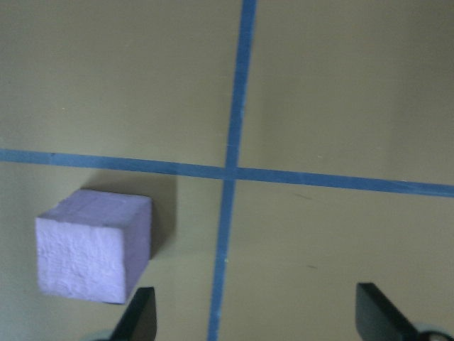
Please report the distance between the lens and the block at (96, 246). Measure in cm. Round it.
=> about 20 cm
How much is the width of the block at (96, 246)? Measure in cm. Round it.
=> about 9 cm
